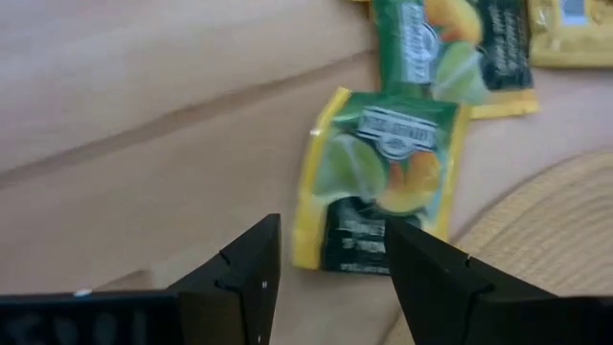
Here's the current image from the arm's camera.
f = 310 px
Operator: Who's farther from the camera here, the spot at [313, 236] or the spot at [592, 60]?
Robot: spot at [592, 60]
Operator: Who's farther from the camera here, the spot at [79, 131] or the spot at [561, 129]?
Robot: spot at [561, 129]
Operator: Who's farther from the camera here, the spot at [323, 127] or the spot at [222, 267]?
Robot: spot at [323, 127]
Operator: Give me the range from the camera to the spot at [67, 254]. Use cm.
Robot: 11.0
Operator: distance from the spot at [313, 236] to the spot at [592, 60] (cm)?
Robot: 15.4
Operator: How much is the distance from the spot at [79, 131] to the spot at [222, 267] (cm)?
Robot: 8.7
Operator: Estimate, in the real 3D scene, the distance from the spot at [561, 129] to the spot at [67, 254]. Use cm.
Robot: 21.6
